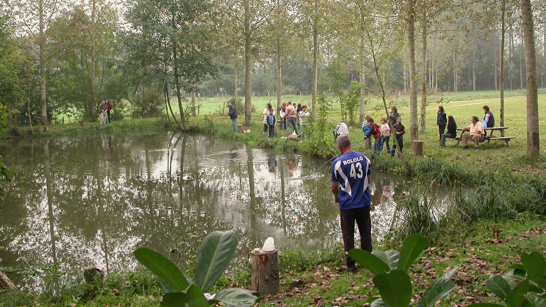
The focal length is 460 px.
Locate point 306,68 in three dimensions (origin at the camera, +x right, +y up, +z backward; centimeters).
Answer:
(453, 1153, -6275)

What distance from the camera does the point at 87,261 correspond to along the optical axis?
287 inches

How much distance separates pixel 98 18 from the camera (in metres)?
30.4

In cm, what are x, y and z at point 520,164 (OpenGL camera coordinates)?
(603, -28, -1127)

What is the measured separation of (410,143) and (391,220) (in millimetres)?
7276

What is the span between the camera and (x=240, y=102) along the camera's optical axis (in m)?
35.0

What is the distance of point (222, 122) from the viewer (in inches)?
1140

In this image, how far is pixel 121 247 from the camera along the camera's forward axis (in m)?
7.84

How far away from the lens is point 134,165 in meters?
16.3

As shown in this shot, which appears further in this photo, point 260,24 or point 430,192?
point 260,24

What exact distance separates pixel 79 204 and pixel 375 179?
7.56 meters

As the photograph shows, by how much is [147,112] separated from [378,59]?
2559 cm

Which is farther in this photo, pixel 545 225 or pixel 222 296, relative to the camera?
pixel 545 225

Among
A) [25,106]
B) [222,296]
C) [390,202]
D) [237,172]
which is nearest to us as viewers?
[222,296]

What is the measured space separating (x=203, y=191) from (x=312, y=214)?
11.7 ft

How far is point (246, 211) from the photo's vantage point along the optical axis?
9.82 m

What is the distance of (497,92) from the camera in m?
52.5

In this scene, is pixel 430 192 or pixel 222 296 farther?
pixel 430 192

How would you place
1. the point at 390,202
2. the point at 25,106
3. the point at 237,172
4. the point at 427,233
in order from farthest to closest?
the point at 25,106 → the point at 237,172 → the point at 390,202 → the point at 427,233

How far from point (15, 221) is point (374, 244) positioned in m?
7.26

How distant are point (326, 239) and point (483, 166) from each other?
5.80m

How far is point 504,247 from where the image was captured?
6203 mm

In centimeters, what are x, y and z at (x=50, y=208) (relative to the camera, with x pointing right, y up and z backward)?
(-503, -125, -1045)
